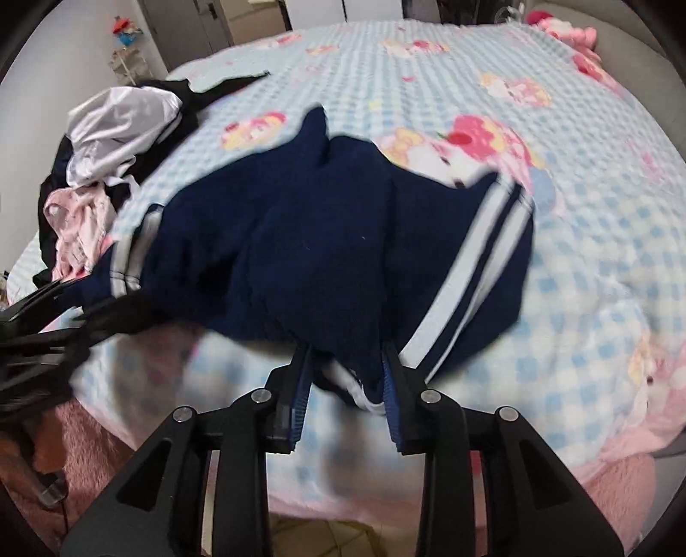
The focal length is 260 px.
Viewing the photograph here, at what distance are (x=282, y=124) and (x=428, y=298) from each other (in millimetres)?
328

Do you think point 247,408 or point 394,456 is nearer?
point 247,408

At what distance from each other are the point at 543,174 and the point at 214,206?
313mm

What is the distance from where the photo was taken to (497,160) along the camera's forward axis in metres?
0.223

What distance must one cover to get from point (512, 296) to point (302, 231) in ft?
0.439

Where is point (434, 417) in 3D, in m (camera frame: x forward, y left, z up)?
(0.067, -0.027, -0.041)

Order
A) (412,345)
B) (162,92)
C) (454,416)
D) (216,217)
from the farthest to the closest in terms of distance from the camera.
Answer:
(162,92), (216,217), (412,345), (454,416)

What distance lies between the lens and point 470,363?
0.455ft

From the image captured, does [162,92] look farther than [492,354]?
Yes

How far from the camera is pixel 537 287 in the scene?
144 mm

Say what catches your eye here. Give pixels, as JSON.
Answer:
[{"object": "pink blanket", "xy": [109, 439]}]

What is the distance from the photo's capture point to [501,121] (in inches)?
10.64

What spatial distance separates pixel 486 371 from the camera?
5.27 inches

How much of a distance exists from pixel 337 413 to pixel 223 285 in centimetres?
11.3

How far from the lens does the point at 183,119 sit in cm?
36.3

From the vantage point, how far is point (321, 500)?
0.123 meters

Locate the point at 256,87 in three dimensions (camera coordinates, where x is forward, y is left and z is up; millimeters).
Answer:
(471, 197, 449)

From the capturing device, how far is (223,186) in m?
0.185
